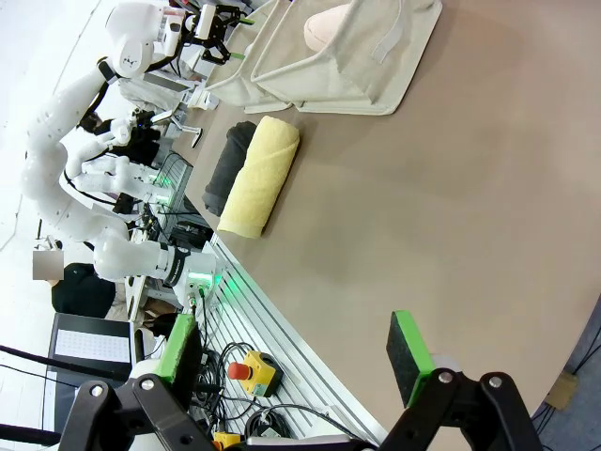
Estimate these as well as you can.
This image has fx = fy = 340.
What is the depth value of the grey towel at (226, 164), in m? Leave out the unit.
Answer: 0.692
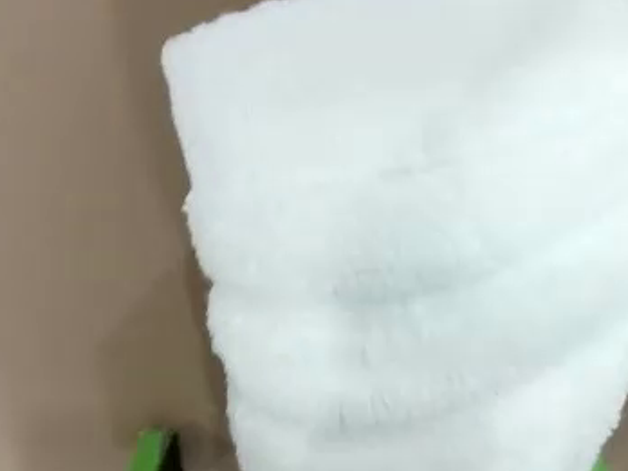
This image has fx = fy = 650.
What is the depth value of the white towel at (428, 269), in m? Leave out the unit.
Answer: 0.077
